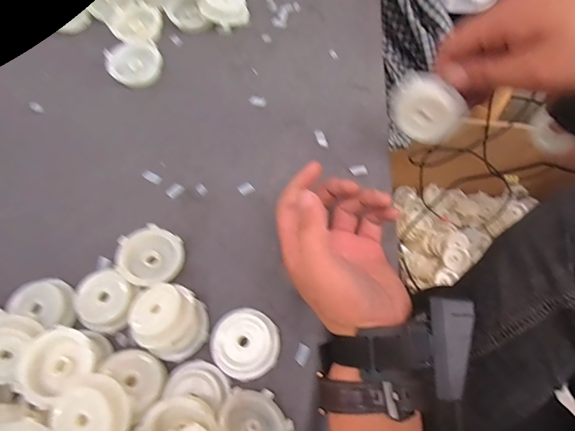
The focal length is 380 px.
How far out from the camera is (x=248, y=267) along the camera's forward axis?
35.4 cm

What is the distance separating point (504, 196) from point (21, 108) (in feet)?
3.415

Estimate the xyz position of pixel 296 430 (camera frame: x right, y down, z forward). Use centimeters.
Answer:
(0.7, 16.3, 29.2)

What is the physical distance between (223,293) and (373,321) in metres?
0.142

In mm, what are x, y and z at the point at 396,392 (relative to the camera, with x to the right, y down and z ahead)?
(73, 119, 258)

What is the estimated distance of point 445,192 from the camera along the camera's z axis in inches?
40.47

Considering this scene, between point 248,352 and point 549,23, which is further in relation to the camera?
point 248,352

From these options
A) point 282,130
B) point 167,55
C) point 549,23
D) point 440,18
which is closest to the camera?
point 549,23

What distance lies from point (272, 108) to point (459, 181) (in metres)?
0.785

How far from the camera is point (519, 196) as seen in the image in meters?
1.020

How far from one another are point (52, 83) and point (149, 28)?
129mm

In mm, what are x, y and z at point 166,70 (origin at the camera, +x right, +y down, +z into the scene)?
(-140, -168, 443)

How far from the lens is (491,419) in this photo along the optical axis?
377 mm

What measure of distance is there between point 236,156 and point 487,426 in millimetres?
366

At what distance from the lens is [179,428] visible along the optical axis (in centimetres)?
27.4

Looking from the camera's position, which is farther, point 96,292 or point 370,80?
point 370,80

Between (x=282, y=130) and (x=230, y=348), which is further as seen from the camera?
(x=282, y=130)

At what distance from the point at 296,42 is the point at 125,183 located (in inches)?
10.16

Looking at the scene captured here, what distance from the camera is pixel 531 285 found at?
0.356 metres

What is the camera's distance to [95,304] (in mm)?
323

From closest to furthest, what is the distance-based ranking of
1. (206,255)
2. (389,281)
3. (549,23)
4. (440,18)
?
1. (549,23)
2. (389,281)
3. (206,255)
4. (440,18)

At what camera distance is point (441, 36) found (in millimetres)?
593

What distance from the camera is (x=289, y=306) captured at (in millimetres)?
339
